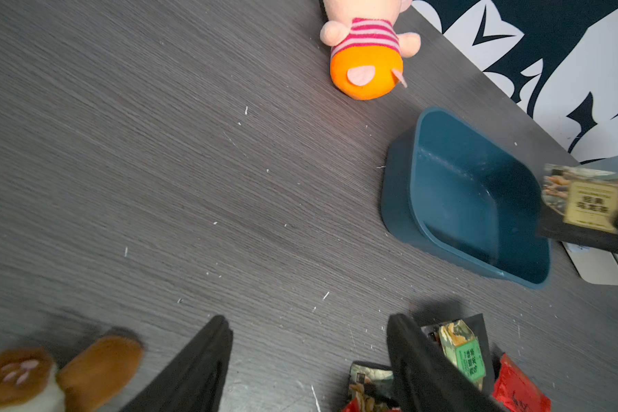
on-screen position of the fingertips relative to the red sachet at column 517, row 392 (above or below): Above
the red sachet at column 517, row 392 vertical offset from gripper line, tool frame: 25 centimeters down
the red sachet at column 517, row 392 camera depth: 30 centimeters
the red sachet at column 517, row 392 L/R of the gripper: Right
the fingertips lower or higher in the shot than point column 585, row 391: Higher
